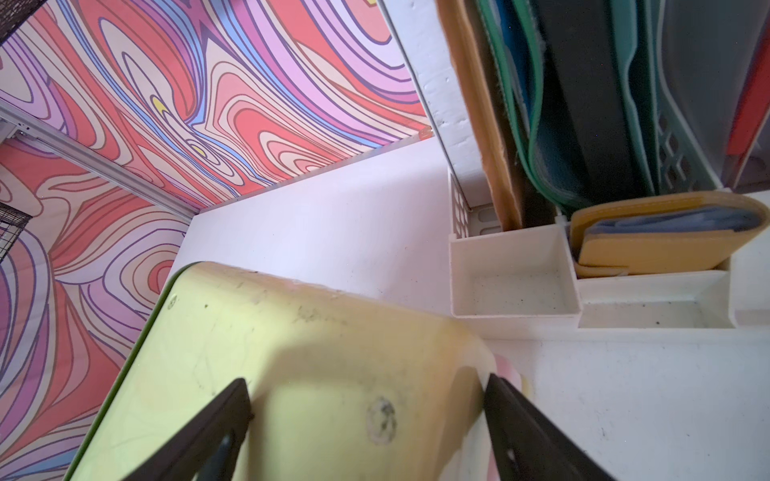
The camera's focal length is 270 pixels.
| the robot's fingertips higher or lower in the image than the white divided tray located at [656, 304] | lower |
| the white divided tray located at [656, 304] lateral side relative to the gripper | right |
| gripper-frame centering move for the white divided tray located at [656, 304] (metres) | 0.22 to the right, 0.05 down |
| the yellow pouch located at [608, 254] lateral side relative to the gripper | right |
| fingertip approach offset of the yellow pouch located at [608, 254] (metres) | 0.09 |
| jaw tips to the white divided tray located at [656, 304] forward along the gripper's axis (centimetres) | 11 |
